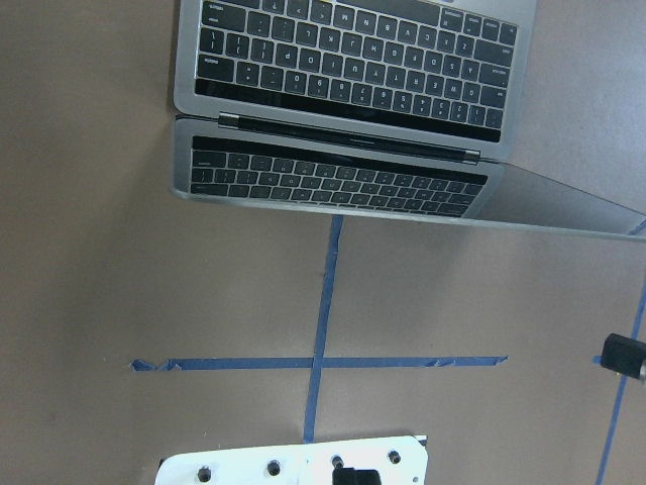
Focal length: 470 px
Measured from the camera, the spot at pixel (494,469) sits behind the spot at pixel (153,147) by 0.170 metres.
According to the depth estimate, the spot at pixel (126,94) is 0.342 metres from the camera.
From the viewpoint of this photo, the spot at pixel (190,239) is 0.376 metres away.
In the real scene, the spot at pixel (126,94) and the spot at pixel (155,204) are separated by 0.082 metres, point to point.
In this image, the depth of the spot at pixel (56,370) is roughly 0.362 metres.
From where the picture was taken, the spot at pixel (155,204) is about 0.363 metres away.
